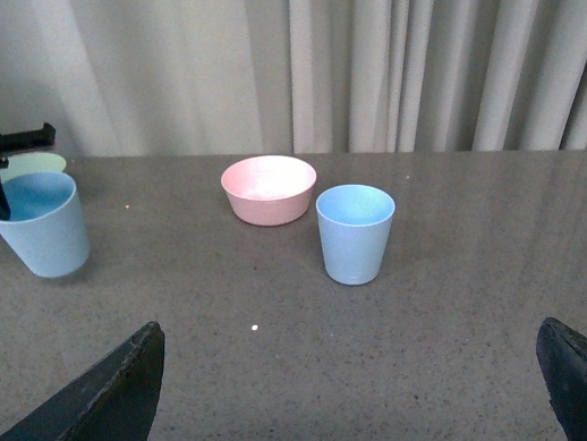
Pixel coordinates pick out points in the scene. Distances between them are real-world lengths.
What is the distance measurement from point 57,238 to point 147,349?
416 millimetres

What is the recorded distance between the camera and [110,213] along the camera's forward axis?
60.5 centimetres

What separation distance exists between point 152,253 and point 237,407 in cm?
23.8

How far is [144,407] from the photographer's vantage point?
0.089 meters

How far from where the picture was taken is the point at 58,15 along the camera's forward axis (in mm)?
640

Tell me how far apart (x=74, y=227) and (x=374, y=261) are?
30.4cm

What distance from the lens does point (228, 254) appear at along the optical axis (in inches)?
20.40

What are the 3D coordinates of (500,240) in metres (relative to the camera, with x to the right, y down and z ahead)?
(0.246, 0.024, 0.526)

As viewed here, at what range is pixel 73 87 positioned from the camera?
0.702 meters

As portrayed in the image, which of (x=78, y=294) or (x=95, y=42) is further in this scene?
(x=95, y=42)

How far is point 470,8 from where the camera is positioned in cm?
61.4

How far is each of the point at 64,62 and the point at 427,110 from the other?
55.6cm

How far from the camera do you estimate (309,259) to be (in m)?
0.507

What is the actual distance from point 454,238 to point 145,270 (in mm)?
358

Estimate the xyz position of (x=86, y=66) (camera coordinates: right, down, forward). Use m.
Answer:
(-0.305, -0.227, 0.679)

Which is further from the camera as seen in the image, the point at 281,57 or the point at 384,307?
the point at 281,57

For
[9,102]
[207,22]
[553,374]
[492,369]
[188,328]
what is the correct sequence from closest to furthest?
[553,374] → [492,369] → [188,328] → [207,22] → [9,102]

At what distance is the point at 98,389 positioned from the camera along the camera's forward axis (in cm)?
7.6

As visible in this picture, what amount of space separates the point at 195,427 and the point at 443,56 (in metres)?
0.590

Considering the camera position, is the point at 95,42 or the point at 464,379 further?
the point at 95,42

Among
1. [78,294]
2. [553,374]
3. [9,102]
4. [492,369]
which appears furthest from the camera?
[9,102]

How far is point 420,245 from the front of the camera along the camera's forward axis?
0.522 m

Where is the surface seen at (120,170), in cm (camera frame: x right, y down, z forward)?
(-26.8, -7.7, 71.3)
